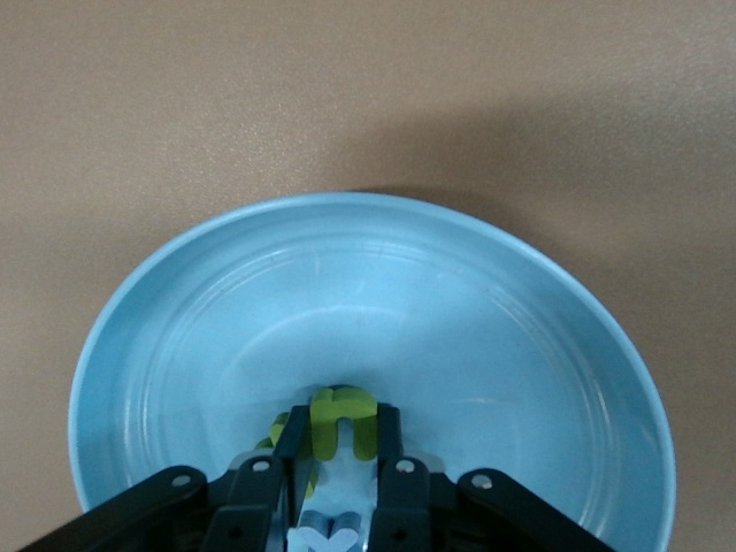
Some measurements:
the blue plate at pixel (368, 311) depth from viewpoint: 15.4 cm
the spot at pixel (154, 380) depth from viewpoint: 16.4 cm
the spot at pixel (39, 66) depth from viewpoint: 15.0 cm
